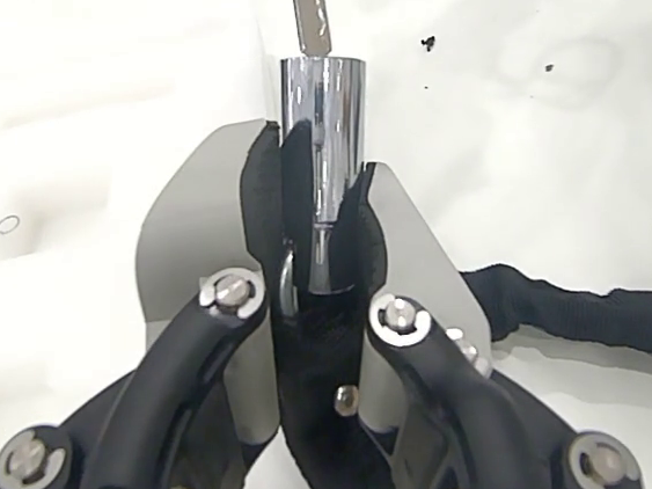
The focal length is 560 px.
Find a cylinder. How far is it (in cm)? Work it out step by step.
Pixel: (322, 90)
Edges: (322, 57), (322, 293)
Size in pixels = 293 - 57 = 236 px
Physical size ~ 5.0 cm
Distance = focal length * physical size / size in pixels = 560 * 5.0 / 236 = 11.9 cm
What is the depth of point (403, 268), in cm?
9.8
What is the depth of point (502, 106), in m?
0.29
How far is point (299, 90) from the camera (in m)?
0.12
